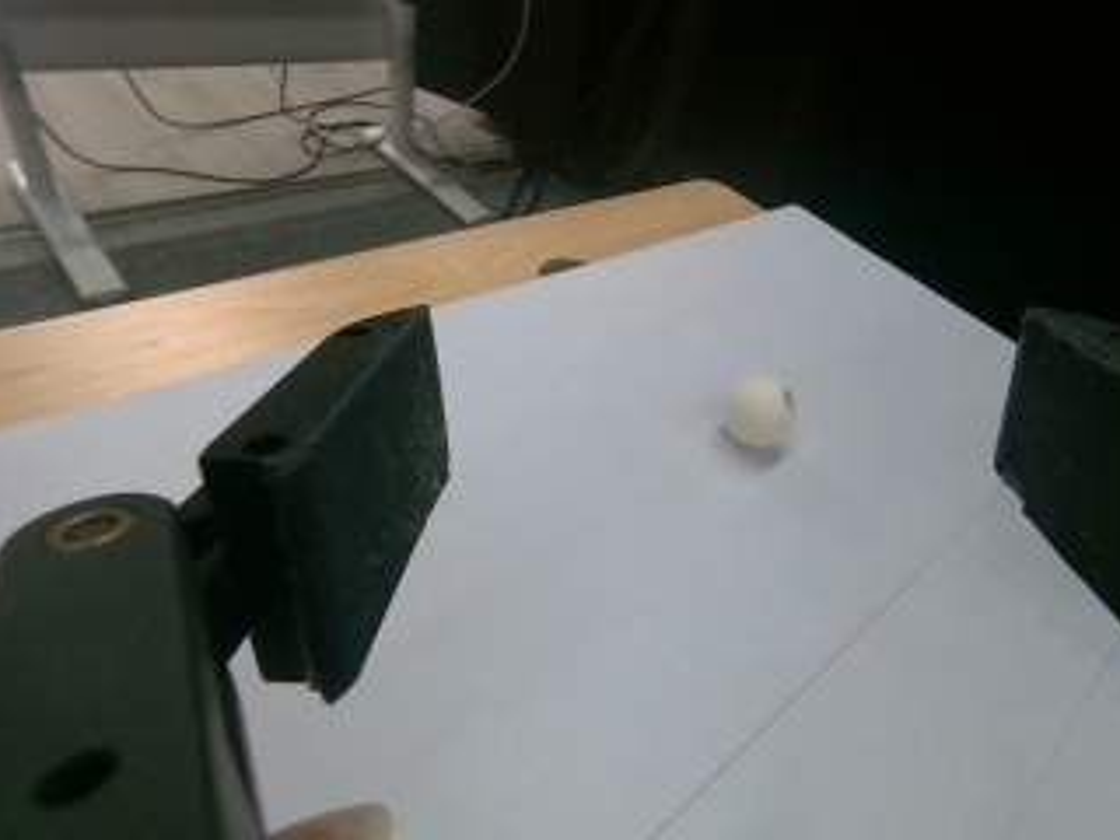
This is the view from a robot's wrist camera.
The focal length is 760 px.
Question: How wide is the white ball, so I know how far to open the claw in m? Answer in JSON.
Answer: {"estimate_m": 0.036}

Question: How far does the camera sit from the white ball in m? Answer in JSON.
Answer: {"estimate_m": 0.407}

